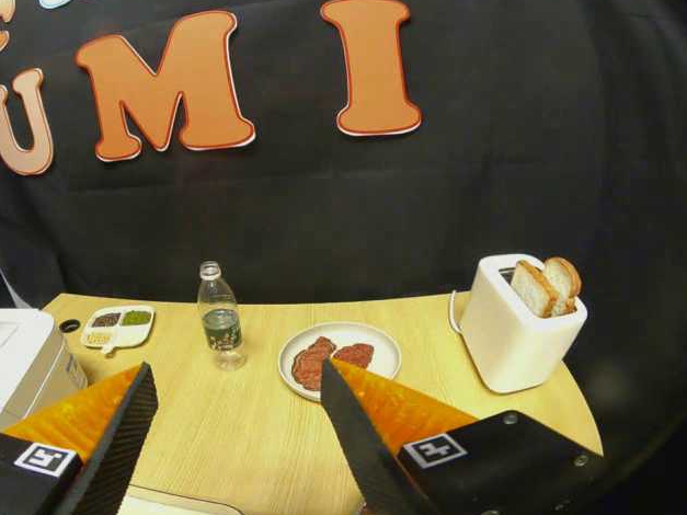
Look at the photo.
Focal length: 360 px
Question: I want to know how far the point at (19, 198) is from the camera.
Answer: 63.3 cm

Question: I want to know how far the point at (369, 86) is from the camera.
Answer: 58.7 cm

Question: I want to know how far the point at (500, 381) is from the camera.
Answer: 46.3 cm

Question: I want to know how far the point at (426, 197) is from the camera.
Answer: 70.9 cm

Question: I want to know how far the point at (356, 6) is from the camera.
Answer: 50.1 cm

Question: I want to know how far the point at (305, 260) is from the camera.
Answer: 76.1 cm

